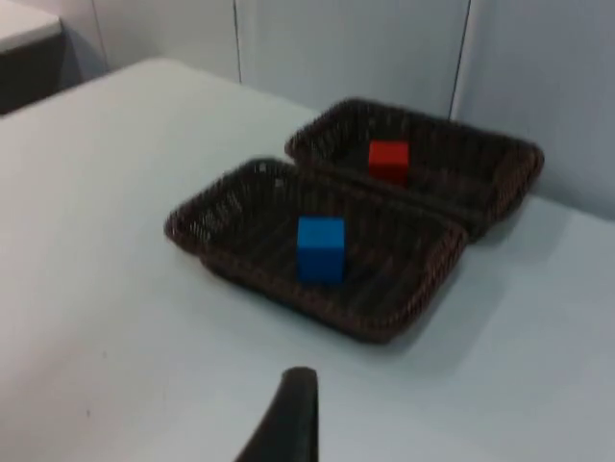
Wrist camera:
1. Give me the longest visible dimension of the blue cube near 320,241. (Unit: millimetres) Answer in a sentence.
The overall length of the blue cube near 320,241 works out to 69 millimetres.
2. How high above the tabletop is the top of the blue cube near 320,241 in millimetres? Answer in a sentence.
The top of the blue cube near 320,241 is 64 millimetres above the tabletop.
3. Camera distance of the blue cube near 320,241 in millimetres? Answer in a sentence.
In this image, the depth of the blue cube near 320,241 is roughly 601 millimetres.
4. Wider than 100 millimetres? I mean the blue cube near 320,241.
No.
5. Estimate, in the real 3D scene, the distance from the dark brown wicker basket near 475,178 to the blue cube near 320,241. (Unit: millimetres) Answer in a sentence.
As the crow flies, the dark brown wicker basket near 475,178 to the blue cube near 320,241 is 288 millimetres.
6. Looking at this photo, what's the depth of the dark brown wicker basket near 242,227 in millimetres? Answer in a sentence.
As far as I can tell, the dark brown wicker basket near 242,227 is 698 millimetres from the camera.
